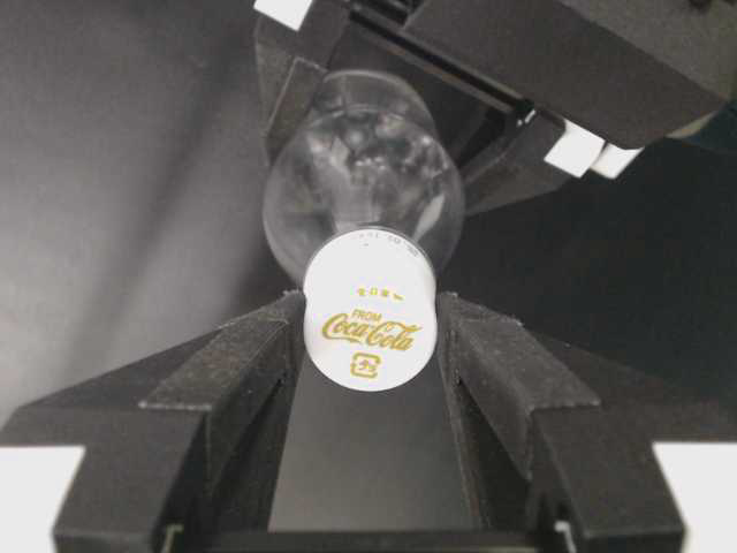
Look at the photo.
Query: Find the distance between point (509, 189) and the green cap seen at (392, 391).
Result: I can't answer that: there isn't a green cap in the photo.
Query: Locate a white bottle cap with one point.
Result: (371, 324)
